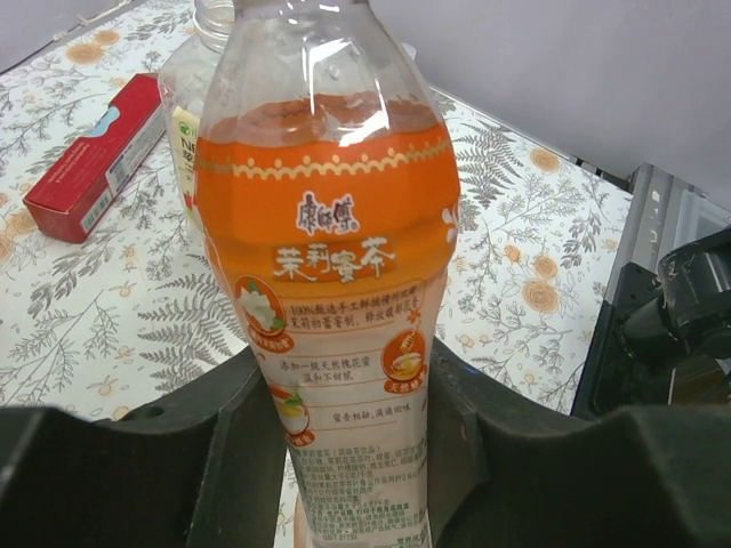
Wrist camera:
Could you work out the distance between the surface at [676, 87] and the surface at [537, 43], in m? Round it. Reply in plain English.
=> The direct distance between the surface at [676, 87] and the surface at [537, 43] works out to 0.17 m.
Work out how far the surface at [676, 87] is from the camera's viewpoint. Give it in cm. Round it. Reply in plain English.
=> The depth of the surface at [676, 87] is 53 cm.
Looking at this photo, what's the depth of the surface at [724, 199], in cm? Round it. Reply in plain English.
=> The estimated depth of the surface at [724, 199] from the camera is 60 cm.
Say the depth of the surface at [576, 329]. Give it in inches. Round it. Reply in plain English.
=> In this image, the depth of the surface at [576, 329] is roughly 18 in.
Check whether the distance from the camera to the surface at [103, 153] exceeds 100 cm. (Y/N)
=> N
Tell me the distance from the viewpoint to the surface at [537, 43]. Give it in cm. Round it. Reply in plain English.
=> The z-distance from the camera to the surface at [537, 43] is 57 cm.
